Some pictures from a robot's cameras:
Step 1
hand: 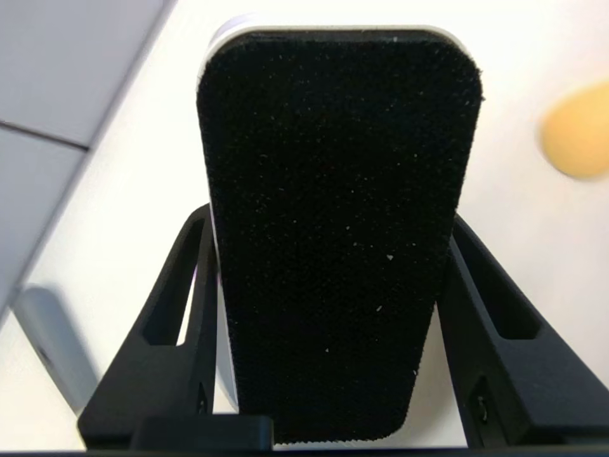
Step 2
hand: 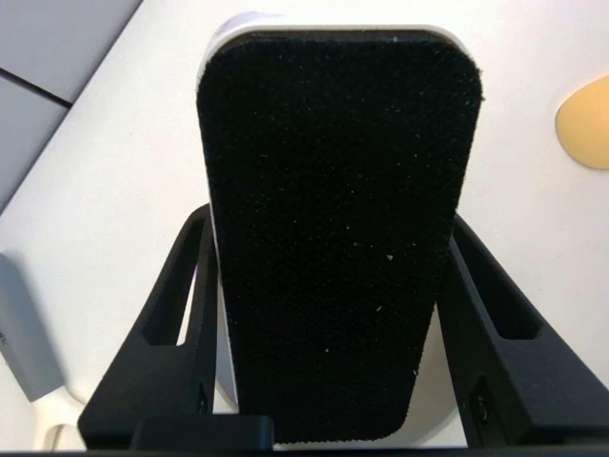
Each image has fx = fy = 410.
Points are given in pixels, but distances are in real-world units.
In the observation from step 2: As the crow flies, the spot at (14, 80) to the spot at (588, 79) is 29.9 cm.
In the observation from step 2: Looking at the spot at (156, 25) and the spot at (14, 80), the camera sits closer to the spot at (14, 80).
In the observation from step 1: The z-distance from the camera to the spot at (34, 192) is 24.3 cm.
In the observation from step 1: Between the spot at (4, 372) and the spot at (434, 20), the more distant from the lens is the spot at (4, 372).
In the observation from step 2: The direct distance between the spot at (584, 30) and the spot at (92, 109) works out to 28.2 cm.
